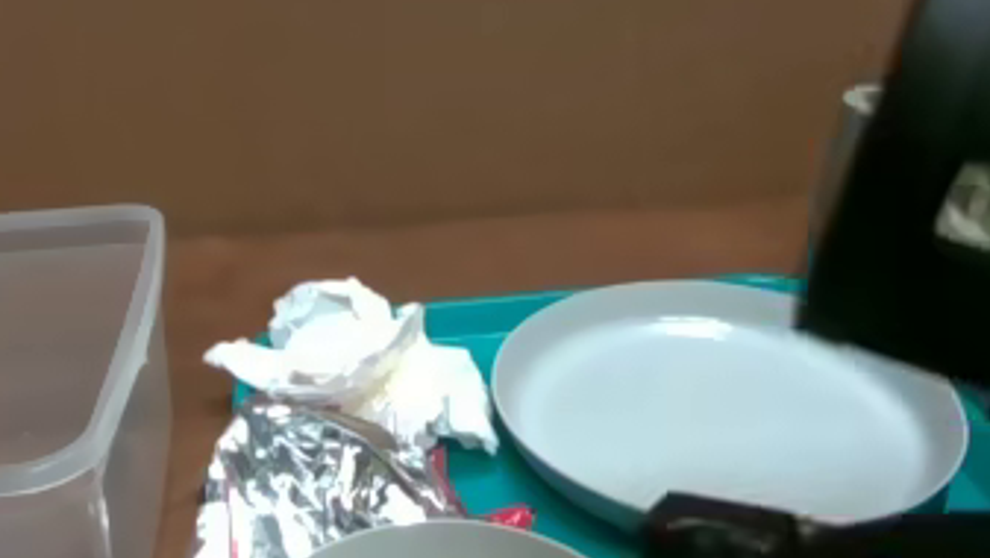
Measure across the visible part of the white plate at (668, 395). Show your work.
Physical size ≈ 18.7 cm
Edge pixels: (498, 408), (956, 397)
Apparent size = √((956 − 498)² + (408 − 397)²) = 458 px
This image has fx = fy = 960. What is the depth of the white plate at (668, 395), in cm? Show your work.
Distance = focal length × physical size / apparent size = 960 × 18.7 / 458 = 39.2 cm
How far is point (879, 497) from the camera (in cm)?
36.1
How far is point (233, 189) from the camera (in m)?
0.61
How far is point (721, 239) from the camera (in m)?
0.58
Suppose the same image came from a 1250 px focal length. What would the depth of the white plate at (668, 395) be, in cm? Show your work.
Distance = focal length × physical size / apparent size = 1250 × 18.7 / 458 = 51.0 cm
